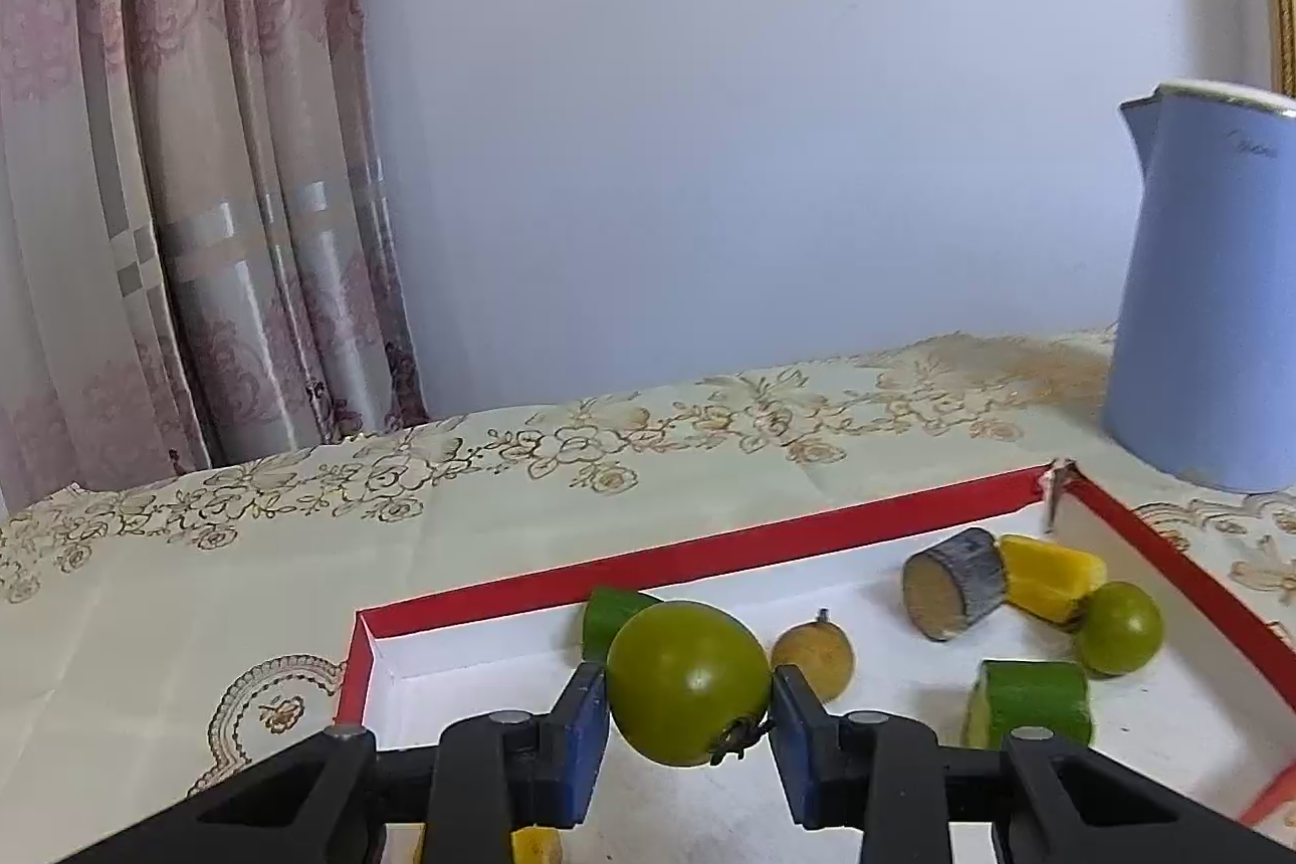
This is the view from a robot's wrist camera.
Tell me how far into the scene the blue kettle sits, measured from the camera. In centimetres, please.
~31.8 cm

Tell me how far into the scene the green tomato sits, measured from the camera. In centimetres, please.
~14.0 cm

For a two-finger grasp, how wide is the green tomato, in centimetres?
~3.3 cm

